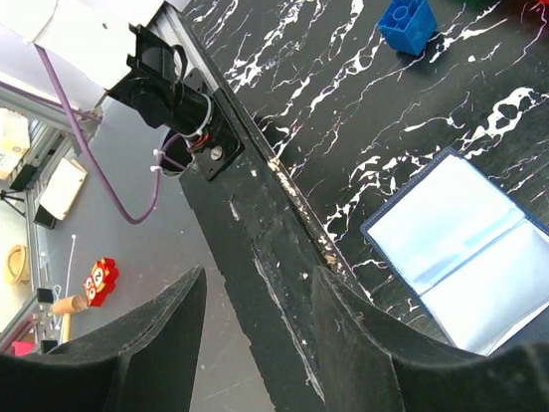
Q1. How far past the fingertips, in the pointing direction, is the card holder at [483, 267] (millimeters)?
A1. 77 millimeters

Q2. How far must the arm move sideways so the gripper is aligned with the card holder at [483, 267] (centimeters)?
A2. right by 16 centimeters

